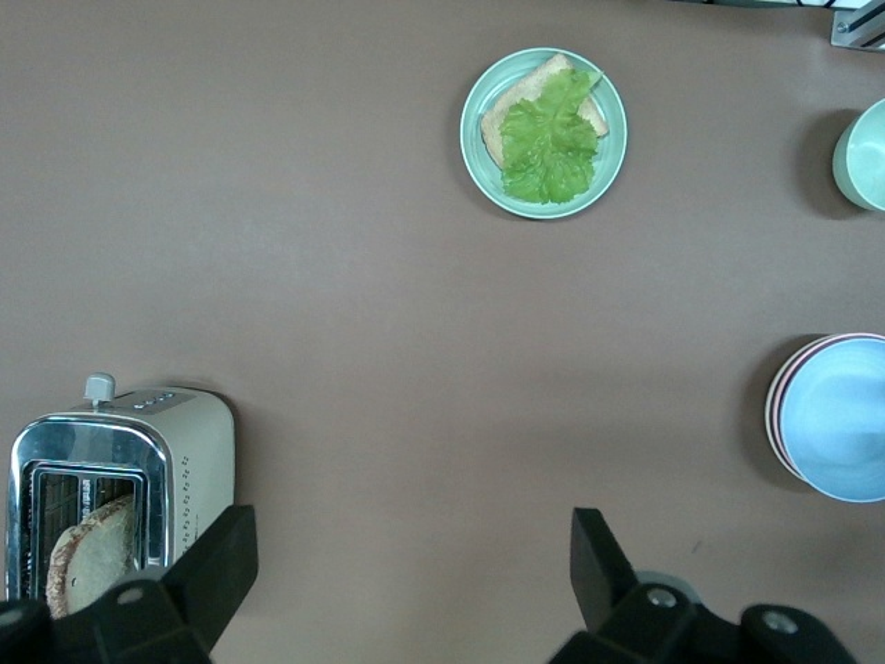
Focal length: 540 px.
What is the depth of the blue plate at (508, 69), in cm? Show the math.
Physical size ≈ 19.7 cm
Edge pixels: (544, 47), (544, 217)
Size in pixels = 217 - 47 = 170 px
Depth = focal length * physical size / size in pixels = 540 * 19.7 / 170 = 62.6 cm
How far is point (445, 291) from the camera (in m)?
0.66
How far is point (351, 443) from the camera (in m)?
0.68
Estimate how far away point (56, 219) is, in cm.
64.6
